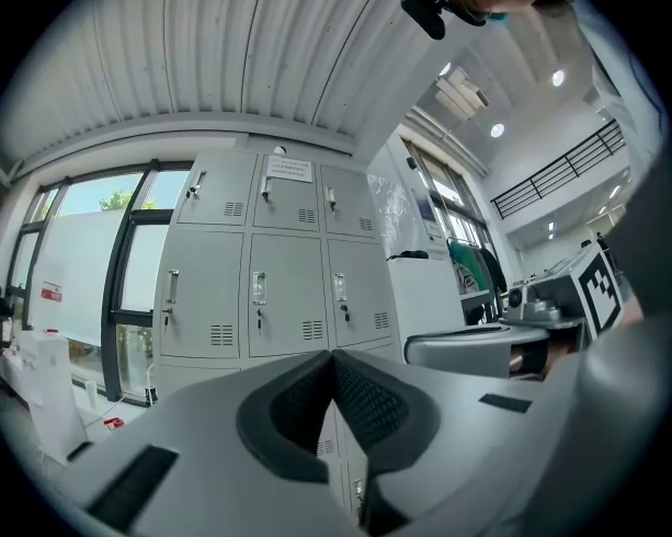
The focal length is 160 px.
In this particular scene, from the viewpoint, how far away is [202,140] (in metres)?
1.003

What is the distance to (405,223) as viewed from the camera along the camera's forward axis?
1058 mm

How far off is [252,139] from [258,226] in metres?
1.328

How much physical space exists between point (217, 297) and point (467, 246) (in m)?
2.419

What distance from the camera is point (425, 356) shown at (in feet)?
0.343

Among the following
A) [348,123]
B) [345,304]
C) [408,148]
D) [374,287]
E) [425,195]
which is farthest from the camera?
[408,148]

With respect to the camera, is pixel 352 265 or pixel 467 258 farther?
pixel 467 258

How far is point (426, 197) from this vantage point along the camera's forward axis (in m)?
2.025

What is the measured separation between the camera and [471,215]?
11.195 feet

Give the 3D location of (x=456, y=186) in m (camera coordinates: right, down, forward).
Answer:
(3.467, -2.323, 3.869)

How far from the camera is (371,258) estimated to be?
0.724 m

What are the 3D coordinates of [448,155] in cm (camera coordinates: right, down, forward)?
(331.3, -328.7, 372.5)

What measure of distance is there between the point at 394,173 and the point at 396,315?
1.907 meters

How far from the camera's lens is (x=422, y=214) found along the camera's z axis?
1.827 m

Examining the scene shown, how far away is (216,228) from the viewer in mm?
497

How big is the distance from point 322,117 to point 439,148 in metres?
4.078

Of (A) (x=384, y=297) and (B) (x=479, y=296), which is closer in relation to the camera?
(A) (x=384, y=297)

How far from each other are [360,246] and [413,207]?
58.08 inches

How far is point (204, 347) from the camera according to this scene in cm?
38.5

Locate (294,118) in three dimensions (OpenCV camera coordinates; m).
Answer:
(-0.412, -1.525, 1.304)

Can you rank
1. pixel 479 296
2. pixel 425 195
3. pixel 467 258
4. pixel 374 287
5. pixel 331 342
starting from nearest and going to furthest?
pixel 331 342 → pixel 374 287 → pixel 479 296 → pixel 467 258 → pixel 425 195

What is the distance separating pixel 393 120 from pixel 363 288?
1.621 m

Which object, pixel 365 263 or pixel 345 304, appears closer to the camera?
pixel 345 304
